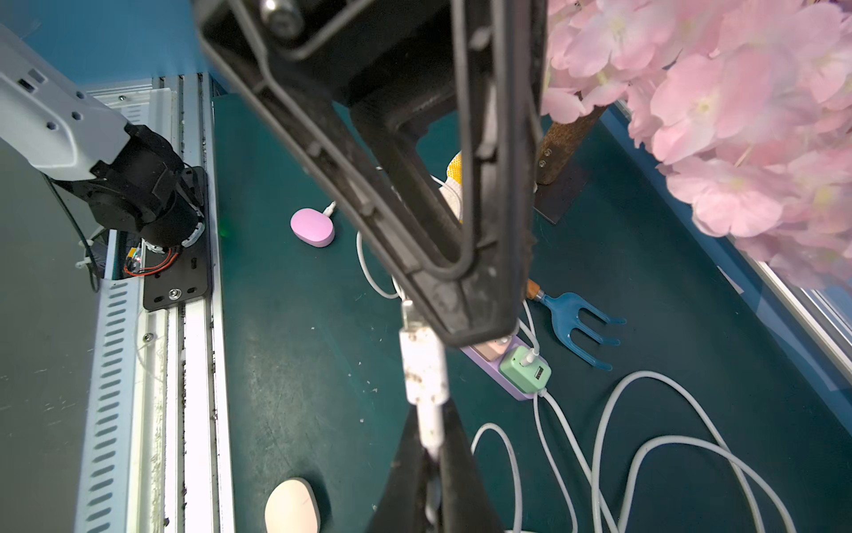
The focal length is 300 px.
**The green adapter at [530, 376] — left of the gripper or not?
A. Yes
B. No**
B

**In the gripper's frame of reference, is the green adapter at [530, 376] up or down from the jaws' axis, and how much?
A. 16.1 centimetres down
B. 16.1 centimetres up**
A

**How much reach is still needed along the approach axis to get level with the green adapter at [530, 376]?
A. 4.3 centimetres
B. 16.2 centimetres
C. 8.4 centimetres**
B

